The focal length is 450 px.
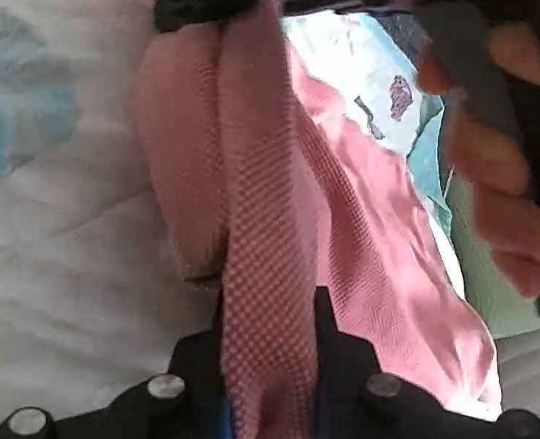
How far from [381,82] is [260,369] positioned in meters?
0.828

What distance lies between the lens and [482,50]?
8.6 centimetres

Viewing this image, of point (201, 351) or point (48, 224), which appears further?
point (48, 224)

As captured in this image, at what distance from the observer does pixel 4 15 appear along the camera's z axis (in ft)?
0.461

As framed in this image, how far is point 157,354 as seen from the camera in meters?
0.127

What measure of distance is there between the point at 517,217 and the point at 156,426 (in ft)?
0.290

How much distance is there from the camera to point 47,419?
0.072m

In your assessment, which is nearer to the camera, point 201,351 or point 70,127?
point 201,351

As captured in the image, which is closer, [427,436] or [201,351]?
[427,436]

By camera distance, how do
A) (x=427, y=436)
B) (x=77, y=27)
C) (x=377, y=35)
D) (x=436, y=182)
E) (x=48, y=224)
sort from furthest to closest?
(x=436, y=182), (x=377, y=35), (x=77, y=27), (x=48, y=224), (x=427, y=436)

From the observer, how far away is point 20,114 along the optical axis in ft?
0.411

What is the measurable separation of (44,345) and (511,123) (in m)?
0.122

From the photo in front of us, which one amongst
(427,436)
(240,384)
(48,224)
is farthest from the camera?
(48,224)

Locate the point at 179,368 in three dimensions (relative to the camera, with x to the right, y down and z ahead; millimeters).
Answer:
(-19, 31, 90)

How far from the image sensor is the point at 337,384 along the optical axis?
0.085m

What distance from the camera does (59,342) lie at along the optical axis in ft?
0.340

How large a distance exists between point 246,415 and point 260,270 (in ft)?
0.104

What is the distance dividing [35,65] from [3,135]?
0.040 meters

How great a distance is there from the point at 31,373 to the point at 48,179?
0.195 ft

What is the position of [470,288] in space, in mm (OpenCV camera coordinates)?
(537, 192, 1120)

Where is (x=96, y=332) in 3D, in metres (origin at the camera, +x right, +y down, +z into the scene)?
(-0.047, 0.031, 0.114)

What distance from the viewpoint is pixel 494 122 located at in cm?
9.3

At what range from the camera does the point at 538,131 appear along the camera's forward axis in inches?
3.25
